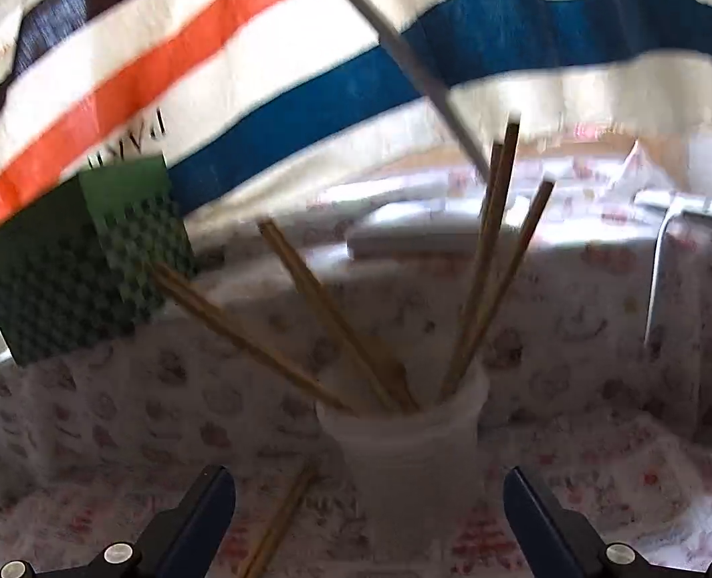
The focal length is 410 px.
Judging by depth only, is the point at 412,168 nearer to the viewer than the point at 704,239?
No.
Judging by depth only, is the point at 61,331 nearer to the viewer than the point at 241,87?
Yes.
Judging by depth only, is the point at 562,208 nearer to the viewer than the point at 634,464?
No.
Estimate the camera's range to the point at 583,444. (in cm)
26.2cm.
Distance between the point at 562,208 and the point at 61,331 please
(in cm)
44.3cm.
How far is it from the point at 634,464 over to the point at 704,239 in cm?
18.3cm.
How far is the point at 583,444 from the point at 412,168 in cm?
28.0cm.
